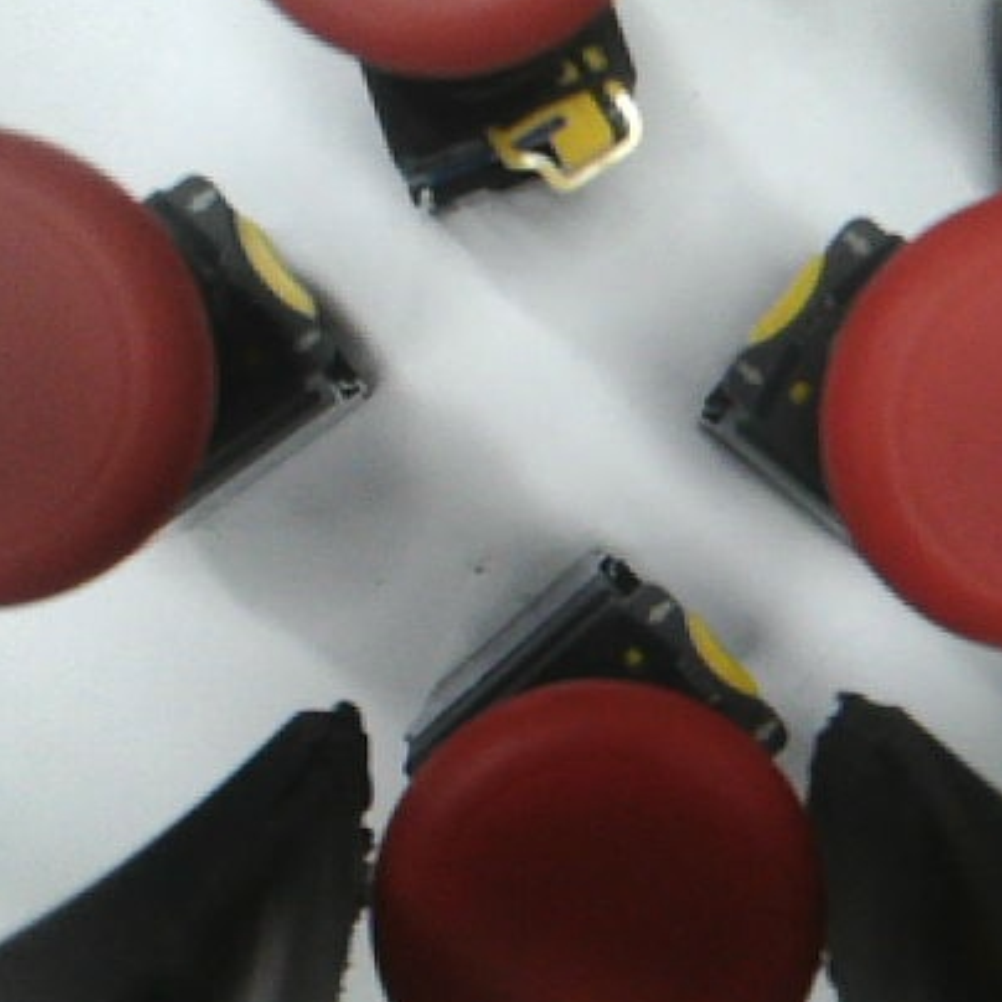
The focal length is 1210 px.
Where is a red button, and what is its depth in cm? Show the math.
Location: (598, 879)
Edges: (376, 907), (820, 892)
Size in pixels = √((820 − 376)² + (907 − 892)²) = 444 px
Real size ≈ 3.8 cm
Depth = focal length × real size / size in pixels = 1210 × 3.8 / 444 = 10.4 cm
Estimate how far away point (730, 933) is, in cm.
10.2
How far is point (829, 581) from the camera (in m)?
0.177
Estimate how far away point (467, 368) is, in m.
0.173
